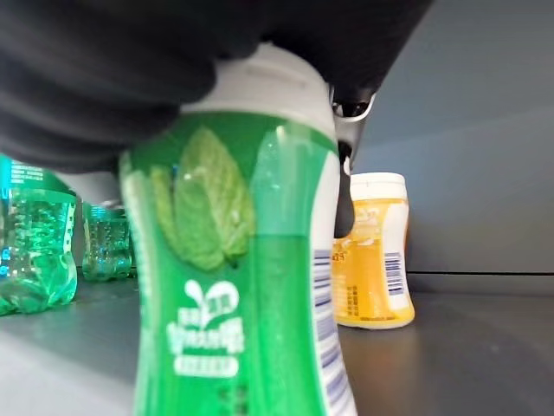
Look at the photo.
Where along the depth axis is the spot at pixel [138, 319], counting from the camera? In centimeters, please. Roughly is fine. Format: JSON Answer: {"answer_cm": 19}
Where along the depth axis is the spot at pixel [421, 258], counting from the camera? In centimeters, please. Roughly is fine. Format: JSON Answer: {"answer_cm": 28}
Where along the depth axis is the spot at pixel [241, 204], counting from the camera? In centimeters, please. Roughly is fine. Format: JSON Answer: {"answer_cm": 5}
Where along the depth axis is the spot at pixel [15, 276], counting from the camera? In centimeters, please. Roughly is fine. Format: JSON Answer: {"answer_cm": 22}
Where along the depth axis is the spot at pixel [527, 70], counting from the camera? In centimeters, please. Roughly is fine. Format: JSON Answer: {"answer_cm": 23}
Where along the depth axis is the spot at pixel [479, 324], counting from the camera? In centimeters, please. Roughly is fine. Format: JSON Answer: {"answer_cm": 15}
